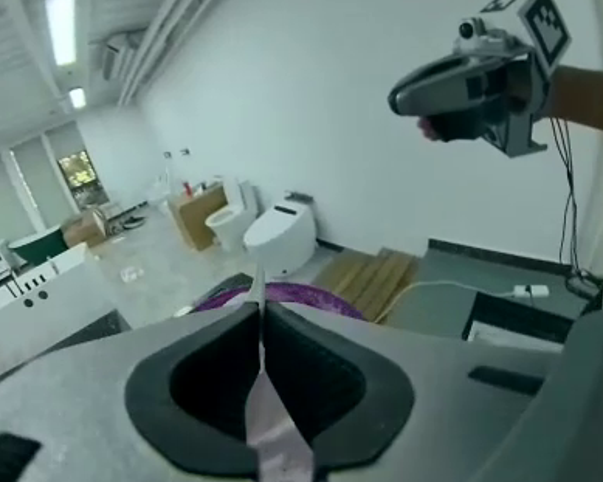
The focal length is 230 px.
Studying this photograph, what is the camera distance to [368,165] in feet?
5.095

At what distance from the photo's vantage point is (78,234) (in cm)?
312.7

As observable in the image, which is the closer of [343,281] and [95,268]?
[343,281]

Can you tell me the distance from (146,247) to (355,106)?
340.0 cm

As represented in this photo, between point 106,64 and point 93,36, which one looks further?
point 106,64

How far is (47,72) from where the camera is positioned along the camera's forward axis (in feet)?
3.797

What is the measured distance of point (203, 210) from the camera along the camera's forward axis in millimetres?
2655

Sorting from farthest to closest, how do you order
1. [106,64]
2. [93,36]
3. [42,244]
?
[42,244]
[106,64]
[93,36]

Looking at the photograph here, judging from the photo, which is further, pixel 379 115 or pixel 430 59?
pixel 379 115

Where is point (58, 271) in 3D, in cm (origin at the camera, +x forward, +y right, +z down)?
(172.2, -250.7, 49.5)

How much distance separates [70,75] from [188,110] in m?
1.826

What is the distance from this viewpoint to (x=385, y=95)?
119.4 centimetres

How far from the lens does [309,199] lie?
82.32 inches

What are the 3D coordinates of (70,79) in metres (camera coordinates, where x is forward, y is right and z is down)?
(1.740, -3.168, -2.110)

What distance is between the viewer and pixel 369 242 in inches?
76.47

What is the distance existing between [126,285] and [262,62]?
2.933m

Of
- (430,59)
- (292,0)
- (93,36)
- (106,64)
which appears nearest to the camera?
(430,59)

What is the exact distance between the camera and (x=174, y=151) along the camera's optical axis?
360.0 centimetres

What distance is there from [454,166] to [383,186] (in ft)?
1.590

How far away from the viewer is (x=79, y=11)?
738 millimetres

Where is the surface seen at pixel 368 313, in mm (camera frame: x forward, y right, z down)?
(1454, 405, 444)

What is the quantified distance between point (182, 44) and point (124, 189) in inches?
140.82

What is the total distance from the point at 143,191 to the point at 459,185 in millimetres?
5532
